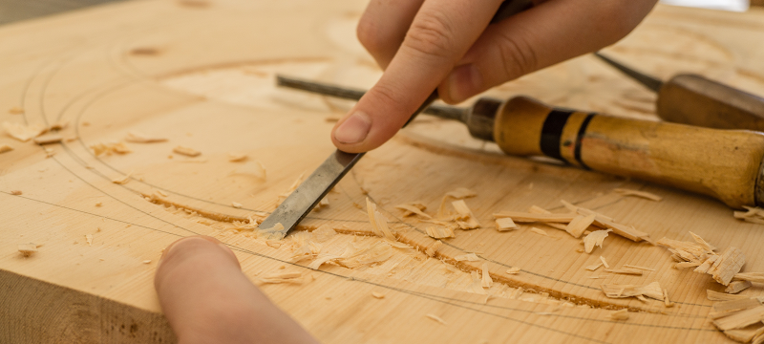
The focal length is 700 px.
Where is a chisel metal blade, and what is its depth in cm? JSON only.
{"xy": [317, 186], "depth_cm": 21.4}
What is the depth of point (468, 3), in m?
0.218
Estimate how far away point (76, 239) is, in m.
0.196
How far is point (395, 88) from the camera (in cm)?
22.0
